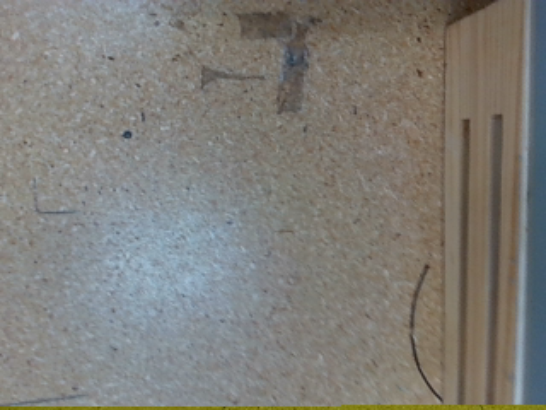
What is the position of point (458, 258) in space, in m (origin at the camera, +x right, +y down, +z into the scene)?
(0.081, 0.026, 0.240)

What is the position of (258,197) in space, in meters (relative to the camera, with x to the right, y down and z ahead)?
(-0.010, -0.003, 0.239)

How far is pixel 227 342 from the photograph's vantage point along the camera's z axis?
24.4 centimetres

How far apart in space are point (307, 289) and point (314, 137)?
0.235 ft

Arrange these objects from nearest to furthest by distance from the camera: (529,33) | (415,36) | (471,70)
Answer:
(529,33), (471,70), (415,36)

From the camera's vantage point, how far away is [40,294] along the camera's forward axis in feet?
0.759

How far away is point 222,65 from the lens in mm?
231

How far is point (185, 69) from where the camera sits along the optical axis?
229 mm

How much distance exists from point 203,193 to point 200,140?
0.024 m

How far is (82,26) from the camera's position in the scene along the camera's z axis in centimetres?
22.2

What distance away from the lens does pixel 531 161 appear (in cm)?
18.3

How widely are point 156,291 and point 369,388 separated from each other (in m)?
0.114

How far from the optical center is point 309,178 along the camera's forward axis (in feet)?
0.792

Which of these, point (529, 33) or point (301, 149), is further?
point (301, 149)

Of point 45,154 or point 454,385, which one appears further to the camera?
point 454,385

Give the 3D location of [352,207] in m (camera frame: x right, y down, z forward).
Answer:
(0.034, 0.002, 0.246)

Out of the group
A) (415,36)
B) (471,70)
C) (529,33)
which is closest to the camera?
(529,33)

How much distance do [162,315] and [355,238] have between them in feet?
0.316

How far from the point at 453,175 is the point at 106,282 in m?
0.164

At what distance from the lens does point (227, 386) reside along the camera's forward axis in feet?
0.810

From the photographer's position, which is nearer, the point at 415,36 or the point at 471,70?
the point at 471,70

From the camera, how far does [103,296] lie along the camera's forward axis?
235 mm

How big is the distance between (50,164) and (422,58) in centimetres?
17.3
